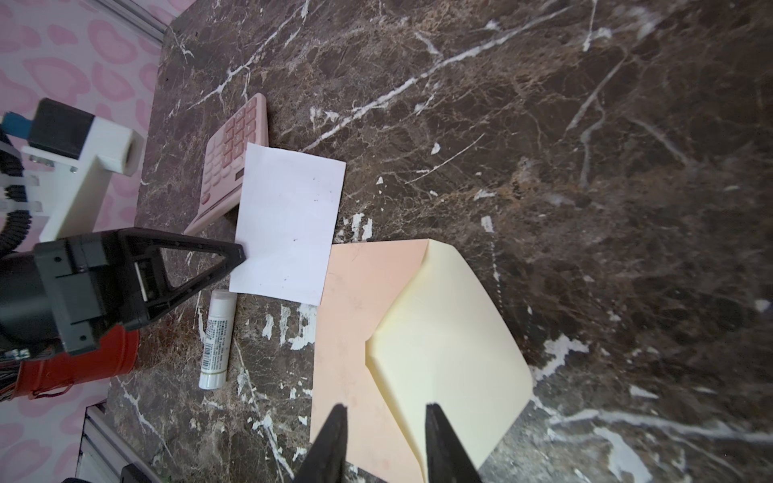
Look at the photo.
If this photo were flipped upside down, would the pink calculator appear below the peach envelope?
yes

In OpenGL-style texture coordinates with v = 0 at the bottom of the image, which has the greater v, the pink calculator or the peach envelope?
the pink calculator

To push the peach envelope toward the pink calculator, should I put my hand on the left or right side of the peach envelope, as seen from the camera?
right

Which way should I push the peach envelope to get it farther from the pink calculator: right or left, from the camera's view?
right

